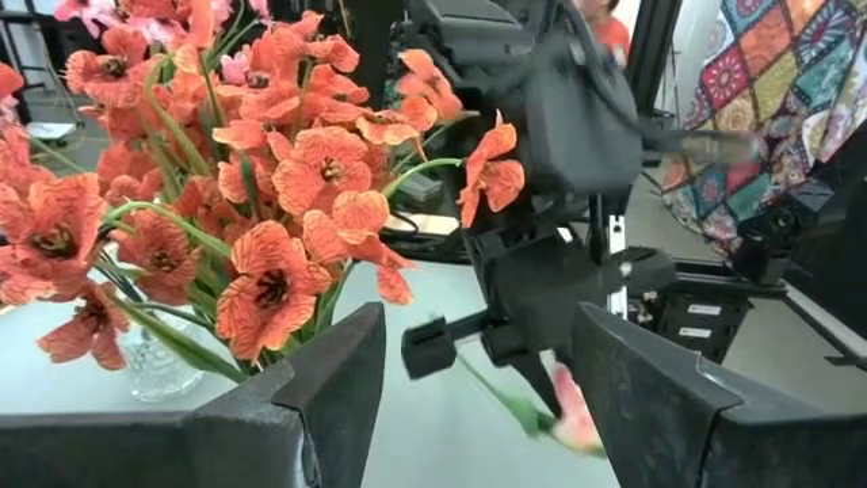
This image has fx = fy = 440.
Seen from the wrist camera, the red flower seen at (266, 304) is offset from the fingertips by 58 mm to the left.
